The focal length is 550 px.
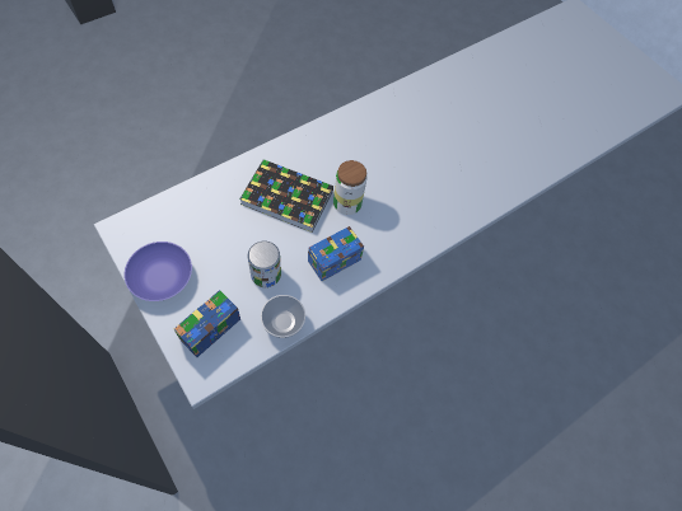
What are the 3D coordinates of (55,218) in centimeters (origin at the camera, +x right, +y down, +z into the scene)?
(-118.4, -15.6, 225.4)

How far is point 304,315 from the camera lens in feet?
4.12

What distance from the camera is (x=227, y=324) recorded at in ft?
4.07

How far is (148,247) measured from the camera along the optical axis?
131.6 centimetres

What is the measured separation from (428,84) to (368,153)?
331mm

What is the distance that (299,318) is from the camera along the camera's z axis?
128.3cm

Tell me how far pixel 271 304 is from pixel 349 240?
0.24 meters

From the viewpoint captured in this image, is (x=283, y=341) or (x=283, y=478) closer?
(x=283, y=341)

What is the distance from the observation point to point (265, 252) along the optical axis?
1.25 metres

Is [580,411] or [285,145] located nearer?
[285,145]

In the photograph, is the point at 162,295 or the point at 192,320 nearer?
the point at 192,320

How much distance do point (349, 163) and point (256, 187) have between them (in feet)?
0.86

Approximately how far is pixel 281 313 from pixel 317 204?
0.30 metres

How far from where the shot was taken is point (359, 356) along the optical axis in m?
2.09

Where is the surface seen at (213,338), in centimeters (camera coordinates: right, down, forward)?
(-28.8, 18.7, 123.3)

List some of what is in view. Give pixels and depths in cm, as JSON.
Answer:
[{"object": "box", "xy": [208, 323], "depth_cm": 119.9}, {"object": "bowl", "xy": [158, 271], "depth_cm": 132.2}]

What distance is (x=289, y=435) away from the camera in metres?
1.94

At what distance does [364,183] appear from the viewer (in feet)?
4.37
